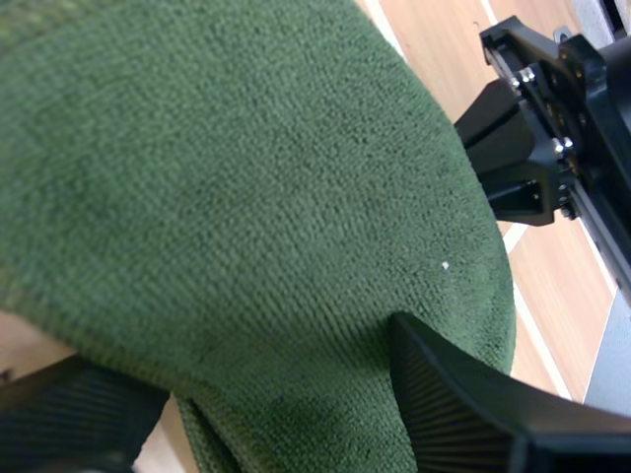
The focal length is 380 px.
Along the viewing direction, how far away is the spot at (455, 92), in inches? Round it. approximately 10 in
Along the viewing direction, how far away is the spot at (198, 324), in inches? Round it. approximately 3 in
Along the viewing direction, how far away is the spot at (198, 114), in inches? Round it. approximately 3 in
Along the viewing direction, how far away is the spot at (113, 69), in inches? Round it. approximately 3 in
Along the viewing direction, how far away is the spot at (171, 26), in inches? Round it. approximately 3 in
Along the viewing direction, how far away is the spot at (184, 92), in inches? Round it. approximately 3 in
